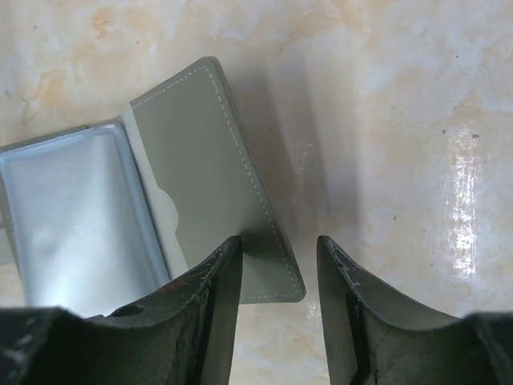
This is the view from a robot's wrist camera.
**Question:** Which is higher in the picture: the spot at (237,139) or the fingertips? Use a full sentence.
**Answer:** The spot at (237,139) is higher in the picture.

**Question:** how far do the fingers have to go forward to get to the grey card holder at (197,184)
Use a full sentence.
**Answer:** Projected onto the approach axis, the distance from the fingertips to the grey card holder at (197,184) comes to 0.9 inches.

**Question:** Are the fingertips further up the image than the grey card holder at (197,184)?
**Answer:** No.

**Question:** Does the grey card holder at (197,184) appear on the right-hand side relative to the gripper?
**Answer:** No.

